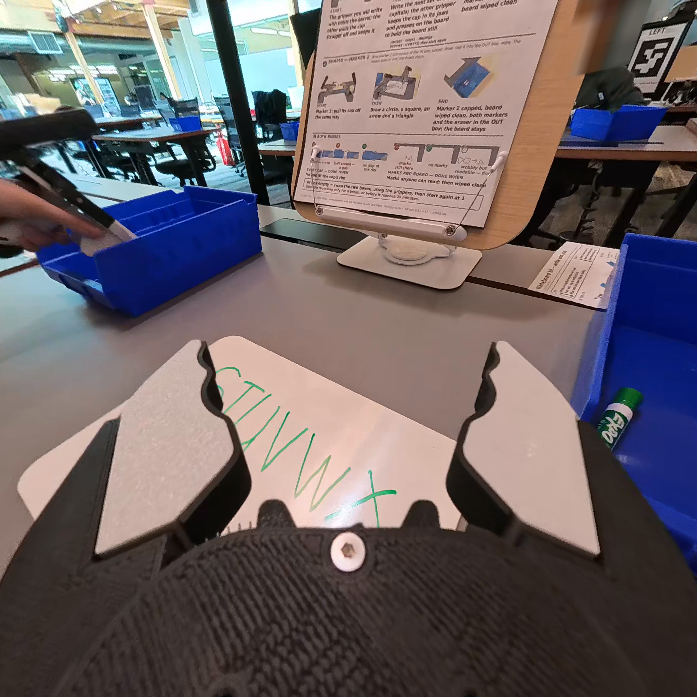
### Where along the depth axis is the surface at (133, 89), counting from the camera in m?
Approximately 4.75 metres

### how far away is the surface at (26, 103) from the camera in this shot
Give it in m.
Approximately 4.31 metres

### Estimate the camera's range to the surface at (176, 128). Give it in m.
Approximately 2.99 metres

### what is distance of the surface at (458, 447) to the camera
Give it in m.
Approximately 0.07 metres

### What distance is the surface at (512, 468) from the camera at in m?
Approximately 0.07 metres

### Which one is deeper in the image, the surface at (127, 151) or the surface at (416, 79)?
The surface at (127, 151)

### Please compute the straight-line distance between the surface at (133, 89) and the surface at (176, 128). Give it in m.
Approximately 3.15 metres

